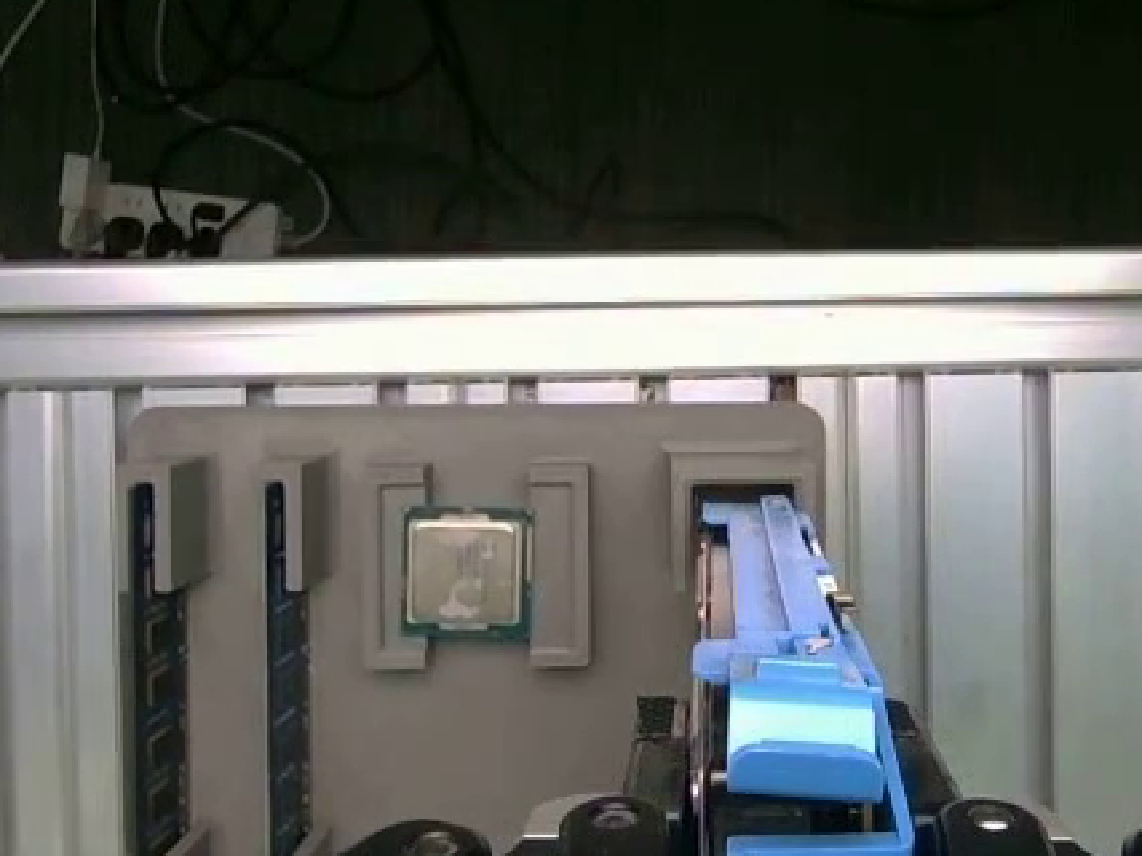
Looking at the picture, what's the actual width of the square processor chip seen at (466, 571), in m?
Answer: Approximately 0.036 m.
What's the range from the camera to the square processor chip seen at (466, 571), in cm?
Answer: Approximately 30.2 cm.
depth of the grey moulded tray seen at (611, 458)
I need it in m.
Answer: Approximately 0.314 m.
